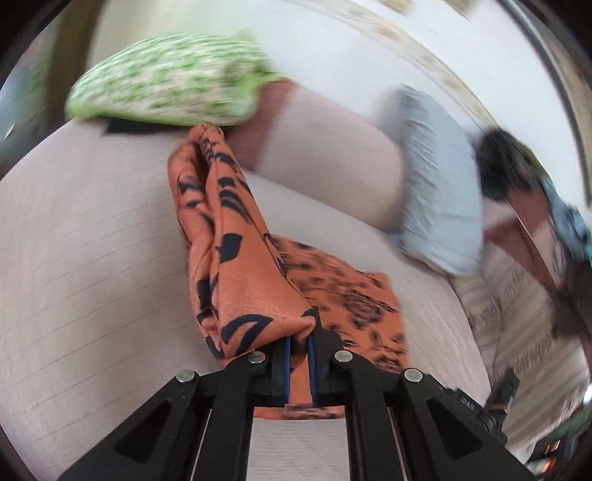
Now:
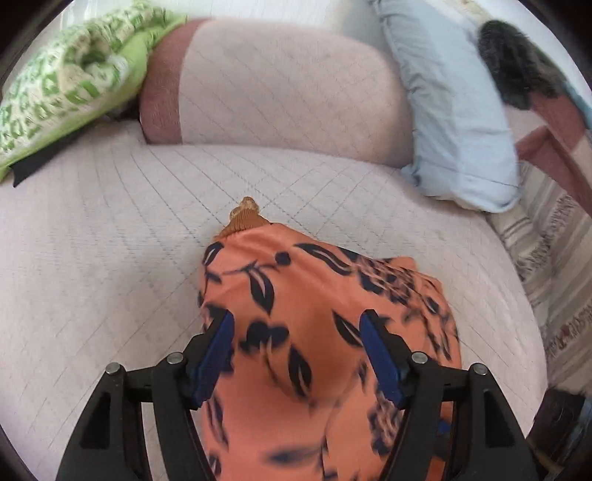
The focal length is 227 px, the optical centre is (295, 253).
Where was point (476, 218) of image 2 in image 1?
[440, 278]
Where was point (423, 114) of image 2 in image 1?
[414, 200]
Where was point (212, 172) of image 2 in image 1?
[281, 202]
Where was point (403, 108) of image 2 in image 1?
[404, 193]
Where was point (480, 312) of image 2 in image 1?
[431, 333]
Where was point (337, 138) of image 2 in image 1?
[354, 205]
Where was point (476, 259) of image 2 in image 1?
[433, 302]
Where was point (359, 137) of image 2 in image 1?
[368, 207]
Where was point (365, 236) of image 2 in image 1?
[362, 265]
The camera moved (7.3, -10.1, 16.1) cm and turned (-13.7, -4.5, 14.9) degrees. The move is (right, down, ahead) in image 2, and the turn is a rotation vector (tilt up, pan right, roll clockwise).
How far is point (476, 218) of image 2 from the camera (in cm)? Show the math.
Match in image 1: (440, 278)
Lens distortion: too large to triangulate
Estimated depth ~ 38.1 cm
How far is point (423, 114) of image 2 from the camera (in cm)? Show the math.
Match in image 1: (414, 200)
Lens distortion: too large to triangulate
Estimated depth ~ 35.0 cm
